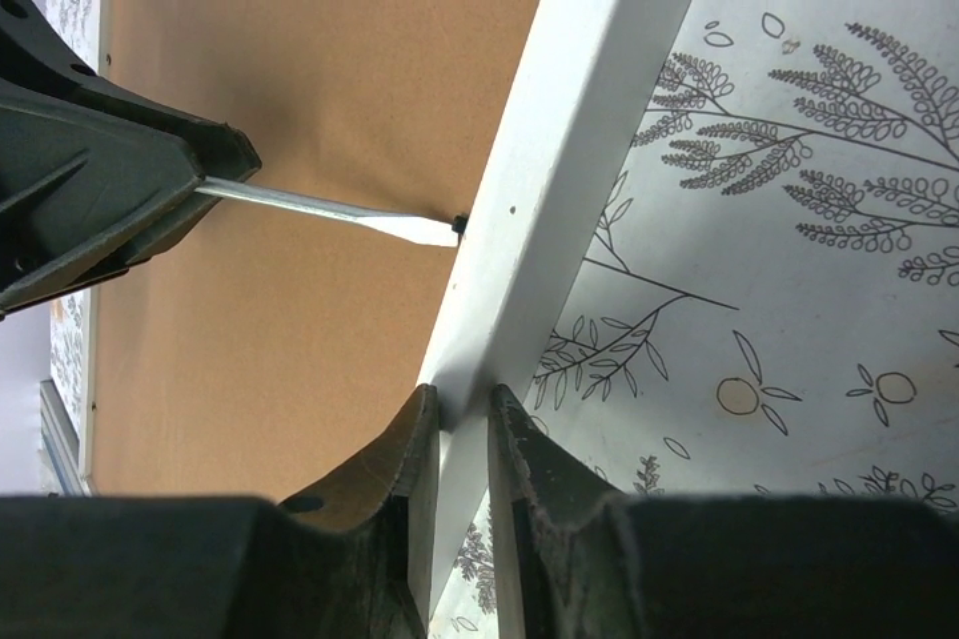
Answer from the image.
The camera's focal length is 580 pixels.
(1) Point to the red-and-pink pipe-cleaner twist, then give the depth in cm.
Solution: Not found.
